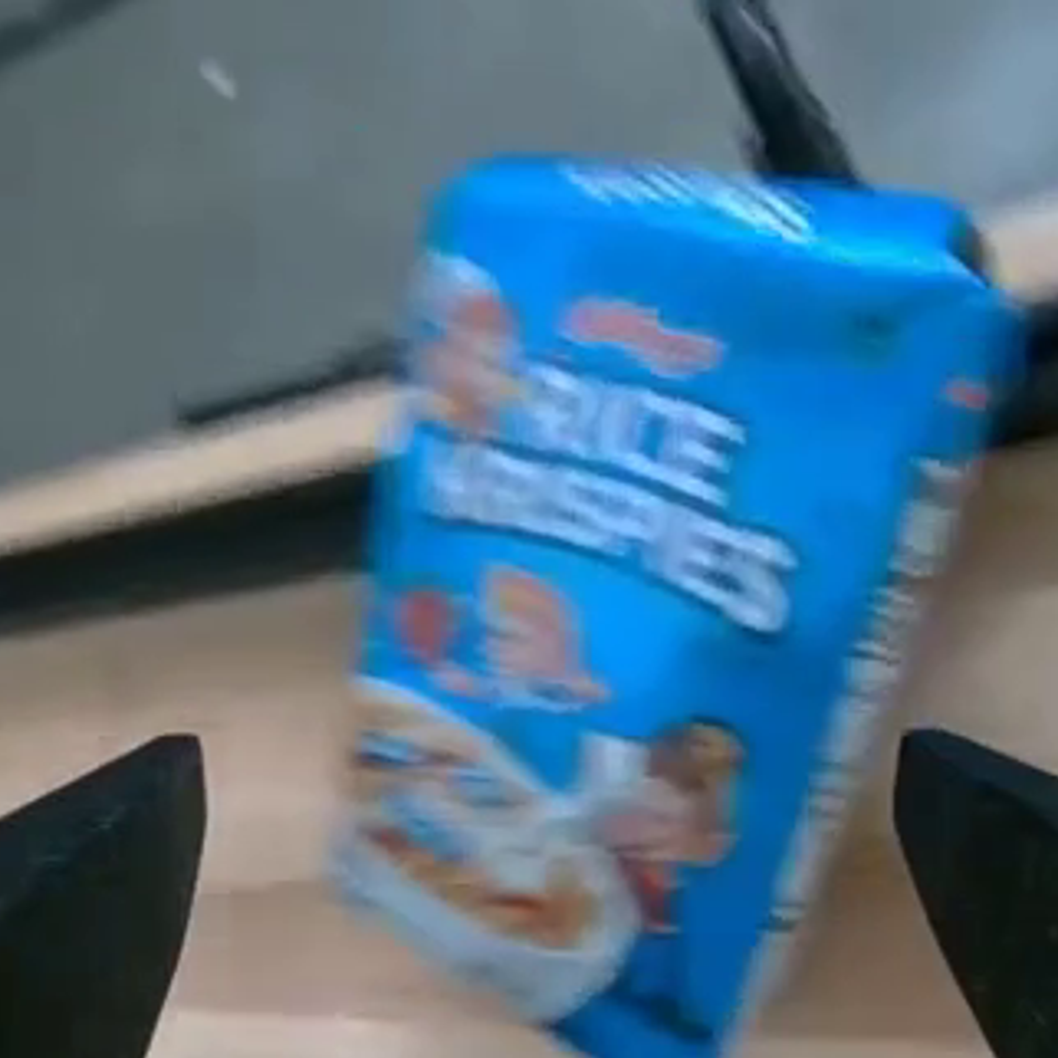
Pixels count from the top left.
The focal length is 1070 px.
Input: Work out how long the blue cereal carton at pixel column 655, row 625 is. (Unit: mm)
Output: Estimated 127 mm.
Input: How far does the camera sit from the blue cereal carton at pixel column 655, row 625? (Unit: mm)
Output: 148 mm.
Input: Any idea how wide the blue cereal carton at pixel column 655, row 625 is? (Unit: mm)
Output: Maybe 82 mm.
